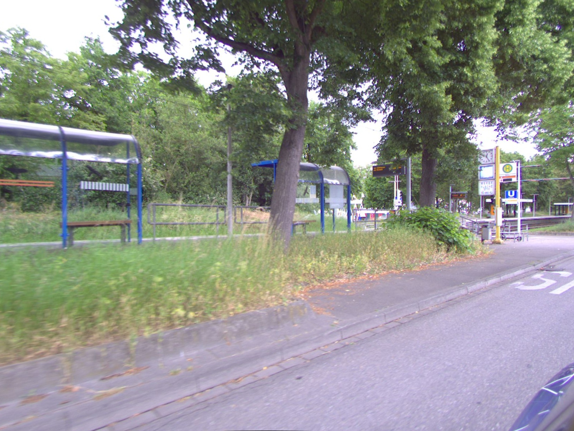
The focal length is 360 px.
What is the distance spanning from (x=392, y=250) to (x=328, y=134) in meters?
3.32

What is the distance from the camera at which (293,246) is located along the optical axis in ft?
25.0

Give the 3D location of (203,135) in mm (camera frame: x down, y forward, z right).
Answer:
(-4767, 21852, -5173)

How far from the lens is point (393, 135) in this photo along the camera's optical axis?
36.9 ft

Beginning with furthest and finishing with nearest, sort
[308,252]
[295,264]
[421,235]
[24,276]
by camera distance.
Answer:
[421,235] > [308,252] > [295,264] > [24,276]

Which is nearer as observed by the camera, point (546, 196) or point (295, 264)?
point (295, 264)

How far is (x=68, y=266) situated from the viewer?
380 centimetres

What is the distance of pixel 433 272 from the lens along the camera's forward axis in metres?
8.55

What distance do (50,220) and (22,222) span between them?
1.09 meters

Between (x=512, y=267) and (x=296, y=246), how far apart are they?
608 cm

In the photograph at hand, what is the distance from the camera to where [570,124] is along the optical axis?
29.2 meters

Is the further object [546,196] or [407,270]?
[546,196]

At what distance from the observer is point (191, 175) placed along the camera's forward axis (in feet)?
74.1

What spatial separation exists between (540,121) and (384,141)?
956 inches

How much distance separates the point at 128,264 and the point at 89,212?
578 inches

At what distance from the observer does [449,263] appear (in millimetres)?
10222

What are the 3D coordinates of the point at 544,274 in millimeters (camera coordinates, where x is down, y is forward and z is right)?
(1418, 9341, 6446)

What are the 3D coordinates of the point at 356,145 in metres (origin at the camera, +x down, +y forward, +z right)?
(-6.63, 35.44, 6.76)

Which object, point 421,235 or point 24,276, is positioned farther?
point 421,235

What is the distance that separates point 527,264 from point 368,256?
5.56m

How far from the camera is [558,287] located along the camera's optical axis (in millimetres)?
7543

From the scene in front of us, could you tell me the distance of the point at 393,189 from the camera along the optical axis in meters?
44.8

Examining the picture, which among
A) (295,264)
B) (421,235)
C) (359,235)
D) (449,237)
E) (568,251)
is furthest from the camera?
(568,251)
